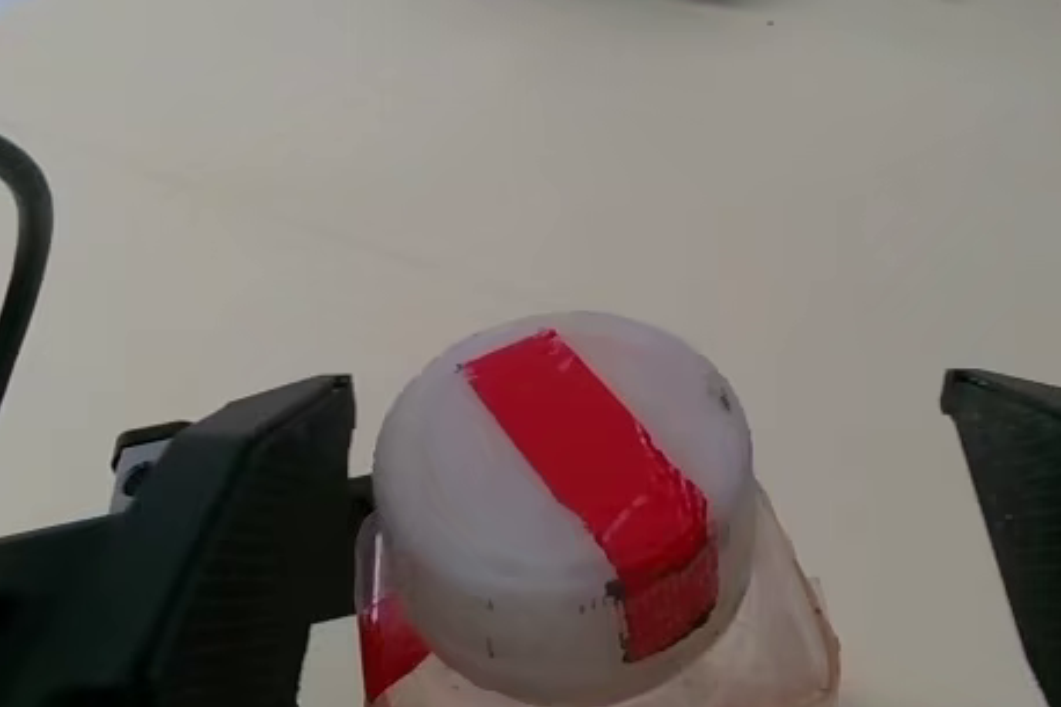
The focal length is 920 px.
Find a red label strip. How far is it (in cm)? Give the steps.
Position in the image: (587, 446)
Opposite edges: (529, 338), (694, 626)
Size in pixels = √((694 - 529)² + (626 - 338)²) = 332 px
Actual size ≈ 3.3 cm
Distance from the camera = focal length · actual size / size in pixels = 920 · 3.3 / 332 = 9.1 cm
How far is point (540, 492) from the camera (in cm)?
8.5
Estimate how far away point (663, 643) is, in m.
0.08
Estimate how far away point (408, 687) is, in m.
0.10
